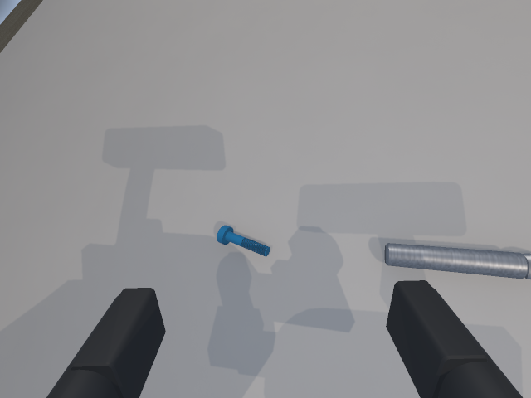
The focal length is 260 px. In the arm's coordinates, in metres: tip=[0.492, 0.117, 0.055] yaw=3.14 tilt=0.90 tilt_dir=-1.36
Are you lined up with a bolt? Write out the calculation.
Bolt: pixel (229, 236)
Going straight down, the gripper lands at: (303, 313)
Offset right in the picture ~ -0.039 m
Offset up in the picture ~ 0.043 m
Picture right, in the arm's axes = (cos(yaw), sin(yaw)) = (cos(3.14), sin(3.14)) = (-1.000, 0.002)
Picture up, in the arm's axes = (-sin(yaw), cos(yaw)) = (-0.002, -1.000)
Move = offset right * picture right + offset up * picture up = -0.039 * (-1.000, 0.002) + 0.043 * (-0.002, -1.000) = (0.039, -0.043) m
Target = tip + move = (0.492, 0.117) + (0.039, -0.043) = (0.531, 0.074) m
Length of the move = sqrt(0.039**2 + (-0.043)**2) = 0.058 m
Lined up (within 0.02 m)? 0.058 >= 0.02, so no
